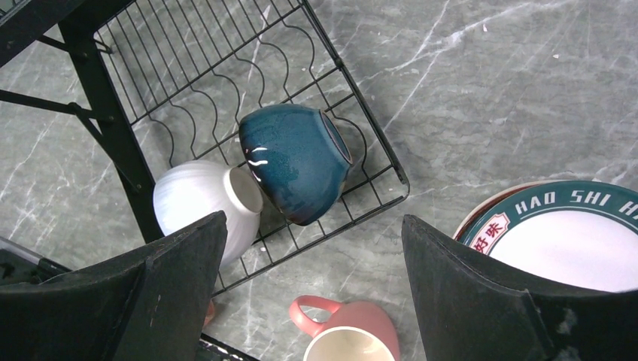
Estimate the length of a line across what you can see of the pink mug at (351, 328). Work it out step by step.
Physical size ~ 9.4 cm
Edge pixels: (299, 328), (393, 328)
Size in pixels = 393 - 299 = 94 px
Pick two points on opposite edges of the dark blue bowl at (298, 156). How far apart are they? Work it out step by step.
Physical size ~ 10.6 cm
Edge pixels: (269, 106), (327, 209)
Size in pixels = sqrt((327 - 269)**2 + (209 - 106)**2) = 118 px
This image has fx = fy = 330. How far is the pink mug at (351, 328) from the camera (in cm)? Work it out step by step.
Depth = focal length * physical size / size in pixels = 330 * 9.4 / 94 = 33.0 cm
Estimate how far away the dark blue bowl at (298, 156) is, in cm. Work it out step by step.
Depth = focal length * physical size / size in pixels = 330 * 10.6 / 118 = 29.6 cm
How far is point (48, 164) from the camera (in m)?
0.495
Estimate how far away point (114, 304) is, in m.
0.071
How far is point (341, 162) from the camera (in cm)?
29.0
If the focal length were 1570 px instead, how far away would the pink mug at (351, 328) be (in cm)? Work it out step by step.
Depth = focal length * physical size / size in pixels = 1570 * 9.4 / 94 = 157.0 cm
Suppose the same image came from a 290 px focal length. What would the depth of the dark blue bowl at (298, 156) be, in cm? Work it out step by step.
Depth = focal length * physical size / size in pixels = 290 * 10.6 / 118 = 26.1 cm
